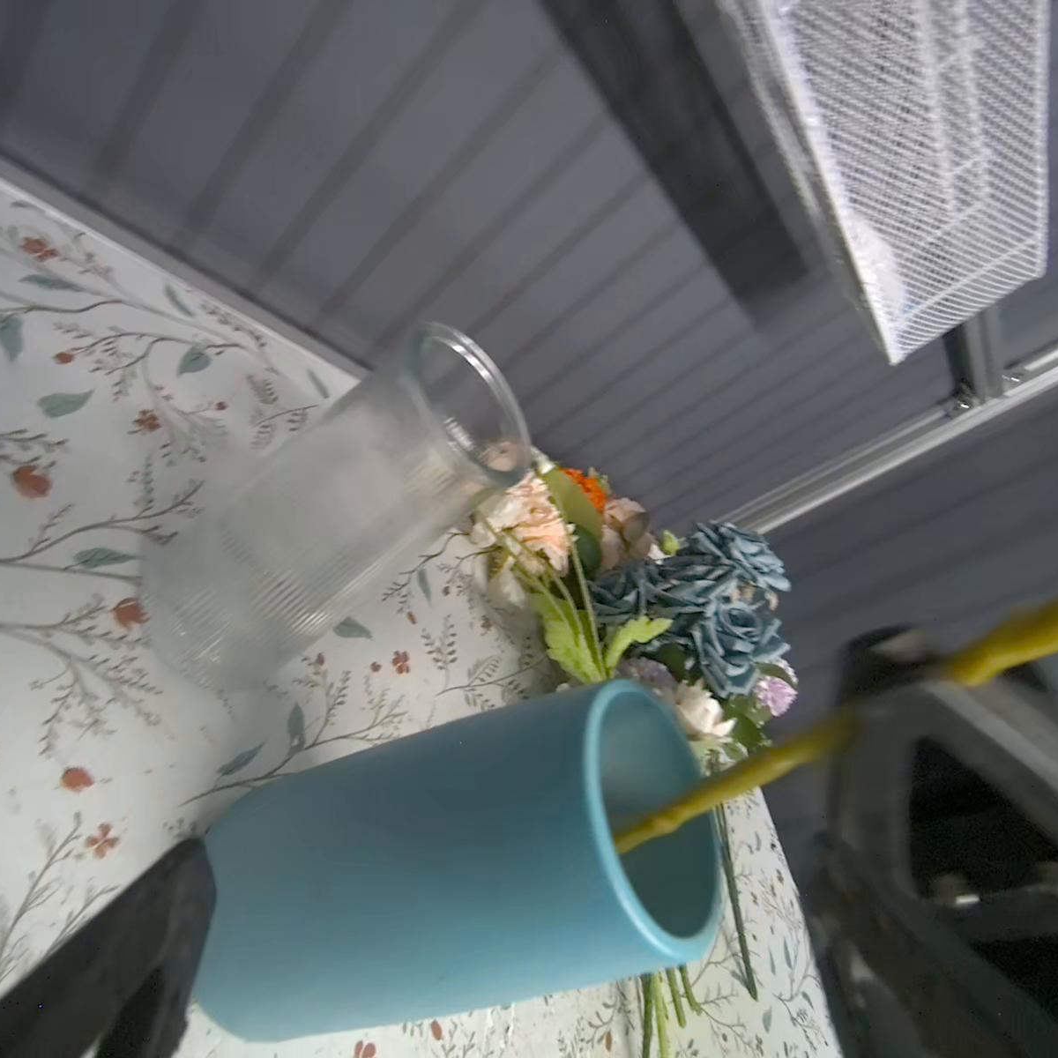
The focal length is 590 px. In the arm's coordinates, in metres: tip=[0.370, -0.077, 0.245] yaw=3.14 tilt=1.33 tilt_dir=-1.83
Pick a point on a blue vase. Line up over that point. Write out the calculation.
Blue vase: pixel (423, 875)
Spot straight below the gripper: (31, 1022)
Offset right in the picture ≈ 0.047 m
Offset up in the picture ≈ 0.023 m
Picture right, in the arm's axes = (cos(yaw), sin(yaw)) = (cos(3.14), sin(3.14)) = (-1.000, 0.002)
Picture up, in the arm's axes = (-sin(yaw), cos(yaw)) = (-0.002, -1.000)
Move = offset right * picture right + offset up * picture up = 0.047 * (-1.000, 0.002) + 0.023 * (-0.002, -1.000) = (-0.047, -0.023) m
Goal = tip + move = (0.370, -0.077) + (-0.047, -0.023) = (0.323, -0.100) m
Distance to move = sqrt((-0.047)^2 + (-0.023)^2) = 0.052 m
Lined up before the move (within 0.02 m)? 0.052 >= 0.02, so no
